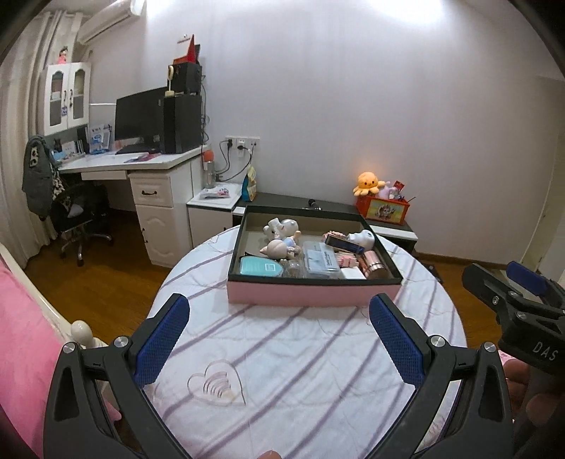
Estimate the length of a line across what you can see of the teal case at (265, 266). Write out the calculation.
True size: about 6.8 cm
Opposite edges: (240, 265), (282, 268)
Apparent size = sqrt((282 - 240)^2 + (268 - 265)^2) = 42 px
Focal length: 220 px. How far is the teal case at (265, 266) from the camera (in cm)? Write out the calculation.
Depth = focal length * true size / apparent size = 220 * 6.8 / 42 = 35.6 cm
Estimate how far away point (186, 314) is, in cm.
10.1
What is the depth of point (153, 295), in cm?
113.0
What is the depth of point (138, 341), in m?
0.063
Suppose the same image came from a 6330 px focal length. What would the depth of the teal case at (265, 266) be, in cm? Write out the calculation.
Depth = focal length * true size / apparent size = 6330 * 6.8 / 42 = 1024.9 cm
